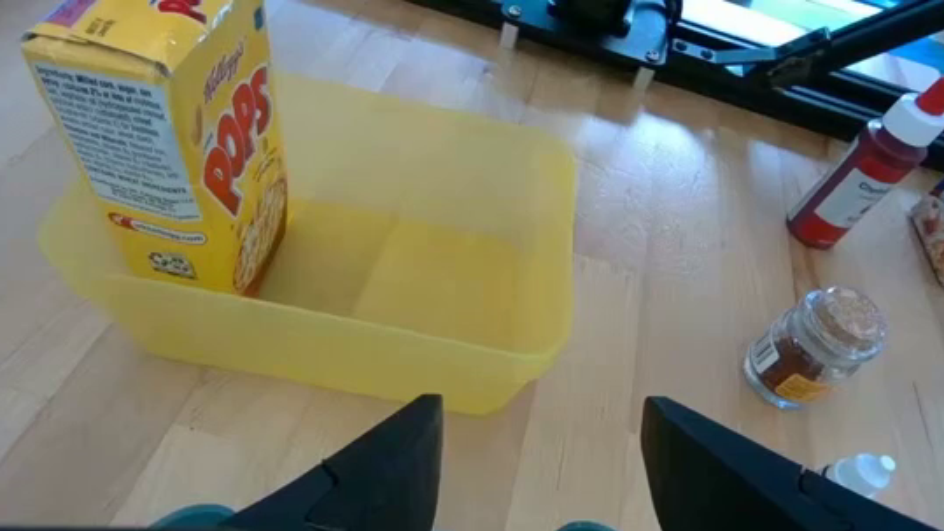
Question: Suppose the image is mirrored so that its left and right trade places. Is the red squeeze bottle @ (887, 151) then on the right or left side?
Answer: Left

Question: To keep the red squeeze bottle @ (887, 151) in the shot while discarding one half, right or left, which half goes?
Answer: Left

